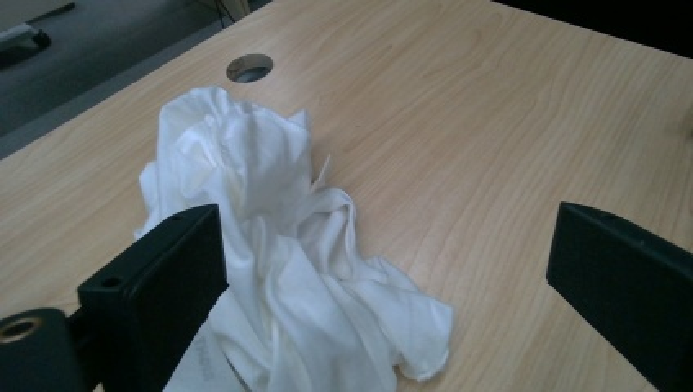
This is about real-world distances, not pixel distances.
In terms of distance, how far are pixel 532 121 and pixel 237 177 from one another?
245mm

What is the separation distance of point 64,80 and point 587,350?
183.7cm

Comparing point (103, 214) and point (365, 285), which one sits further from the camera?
point (103, 214)

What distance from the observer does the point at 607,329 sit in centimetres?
7.5

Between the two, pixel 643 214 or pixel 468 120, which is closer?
pixel 643 214

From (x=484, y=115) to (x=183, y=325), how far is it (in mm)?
290

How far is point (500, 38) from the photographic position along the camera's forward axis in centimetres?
36.2

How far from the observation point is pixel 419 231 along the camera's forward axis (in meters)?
0.24

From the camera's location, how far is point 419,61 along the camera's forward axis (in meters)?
0.35

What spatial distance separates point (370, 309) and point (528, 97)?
24.6 cm

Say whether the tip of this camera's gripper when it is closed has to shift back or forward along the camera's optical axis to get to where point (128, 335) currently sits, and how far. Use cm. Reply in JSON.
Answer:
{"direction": "back", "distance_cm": 5.6}

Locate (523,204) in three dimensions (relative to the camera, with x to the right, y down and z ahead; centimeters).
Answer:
(12.4, 0.6, 24.7)

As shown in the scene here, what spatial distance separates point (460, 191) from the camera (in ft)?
0.85

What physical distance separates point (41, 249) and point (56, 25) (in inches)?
77.37

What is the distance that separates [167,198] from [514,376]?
0.670ft

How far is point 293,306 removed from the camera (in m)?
0.16

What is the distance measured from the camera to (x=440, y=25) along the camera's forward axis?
384mm

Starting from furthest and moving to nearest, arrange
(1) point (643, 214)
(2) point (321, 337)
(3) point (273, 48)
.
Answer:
(3) point (273, 48)
(1) point (643, 214)
(2) point (321, 337)

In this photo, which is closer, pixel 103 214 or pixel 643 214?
pixel 643 214

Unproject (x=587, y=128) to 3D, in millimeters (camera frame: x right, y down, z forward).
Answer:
(194, -55, 284)

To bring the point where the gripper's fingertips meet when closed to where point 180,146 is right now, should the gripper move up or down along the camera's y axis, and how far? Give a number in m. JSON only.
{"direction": "up", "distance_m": 0.035}

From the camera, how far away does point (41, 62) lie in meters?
1.48

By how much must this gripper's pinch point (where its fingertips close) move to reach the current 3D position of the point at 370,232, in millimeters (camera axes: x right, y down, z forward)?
(6, 18, 132)

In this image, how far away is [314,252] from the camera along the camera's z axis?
23.3 centimetres

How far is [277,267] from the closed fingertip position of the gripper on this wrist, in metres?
0.07

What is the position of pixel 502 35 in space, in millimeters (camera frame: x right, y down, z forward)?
(161, -167, 365)

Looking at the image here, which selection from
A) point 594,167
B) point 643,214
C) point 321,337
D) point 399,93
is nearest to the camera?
point 321,337
